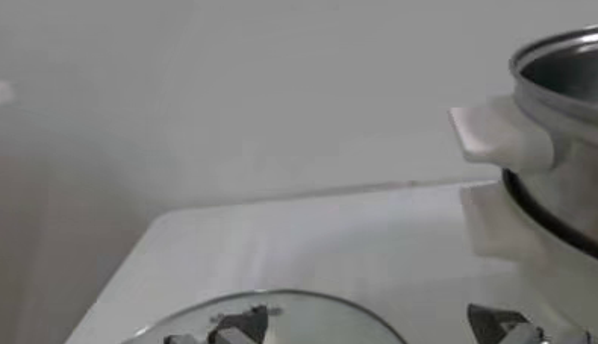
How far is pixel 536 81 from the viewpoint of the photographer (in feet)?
1.112

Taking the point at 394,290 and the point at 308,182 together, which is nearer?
the point at 394,290

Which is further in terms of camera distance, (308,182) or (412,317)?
(308,182)

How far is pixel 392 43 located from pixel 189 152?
299mm

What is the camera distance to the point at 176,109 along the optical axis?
65.9 centimetres

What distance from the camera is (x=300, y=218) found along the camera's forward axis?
629 mm

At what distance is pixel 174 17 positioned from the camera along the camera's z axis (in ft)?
2.012

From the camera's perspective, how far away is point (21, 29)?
0.636 metres

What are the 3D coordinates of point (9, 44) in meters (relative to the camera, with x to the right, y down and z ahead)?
(-0.350, -0.154, 0.644)

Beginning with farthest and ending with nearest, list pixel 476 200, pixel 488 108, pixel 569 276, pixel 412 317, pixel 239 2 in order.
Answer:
1. pixel 239 2
2. pixel 412 317
3. pixel 476 200
4. pixel 488 108
5. pixel 569 276

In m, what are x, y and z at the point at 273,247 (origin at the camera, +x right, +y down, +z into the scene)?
(-0.029, 0.088, 0.575)

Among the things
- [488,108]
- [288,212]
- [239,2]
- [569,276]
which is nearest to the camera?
[569,276]

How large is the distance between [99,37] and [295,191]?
0.309 meters

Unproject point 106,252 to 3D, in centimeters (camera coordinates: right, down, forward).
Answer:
(-28.1, 11.9, 75.2)

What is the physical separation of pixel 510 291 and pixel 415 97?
281mm

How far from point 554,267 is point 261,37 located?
0.454 m

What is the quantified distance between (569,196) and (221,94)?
47.9 cm

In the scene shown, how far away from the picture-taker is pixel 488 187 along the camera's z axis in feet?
1.089

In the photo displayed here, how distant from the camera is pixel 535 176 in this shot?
0.269 m

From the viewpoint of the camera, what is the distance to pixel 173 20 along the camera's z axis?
61.5cm

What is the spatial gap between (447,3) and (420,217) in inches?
9.96

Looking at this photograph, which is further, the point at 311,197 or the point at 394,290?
the point at 311,197

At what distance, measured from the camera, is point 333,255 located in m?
0.542
